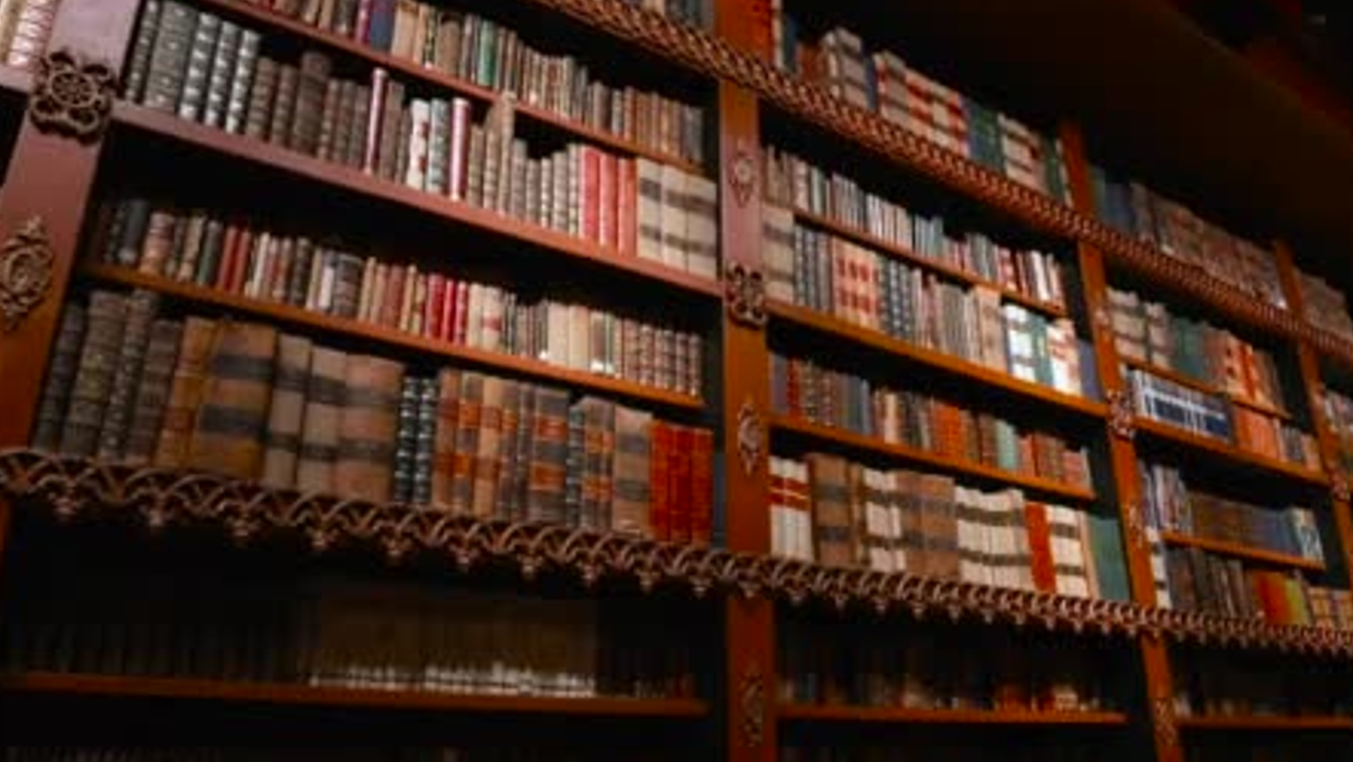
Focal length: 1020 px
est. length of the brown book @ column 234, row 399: 0.33 metres
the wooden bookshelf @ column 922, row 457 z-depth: 3.33 metres
